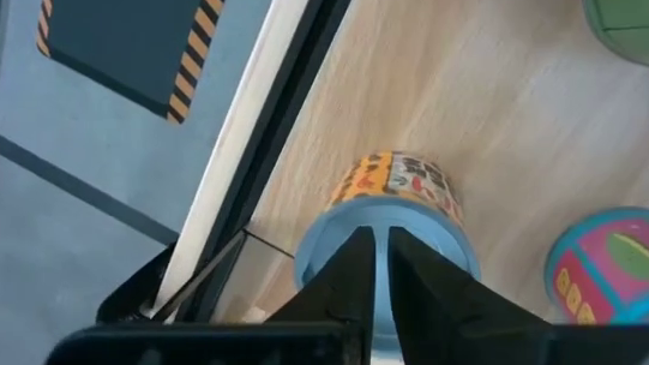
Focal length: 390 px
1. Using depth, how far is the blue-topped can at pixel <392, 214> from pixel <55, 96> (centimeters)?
Close to 145.7 centimeters.
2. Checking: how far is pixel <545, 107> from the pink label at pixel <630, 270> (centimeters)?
I'd say 6.8 centimeters.
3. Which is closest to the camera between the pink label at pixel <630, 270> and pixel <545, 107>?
Going with the pink label at pixel <630, 270>.
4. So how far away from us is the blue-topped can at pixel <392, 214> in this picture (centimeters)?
Around 12.5 centimeters.
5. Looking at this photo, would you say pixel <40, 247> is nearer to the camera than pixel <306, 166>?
no
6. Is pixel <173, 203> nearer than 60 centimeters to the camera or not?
no
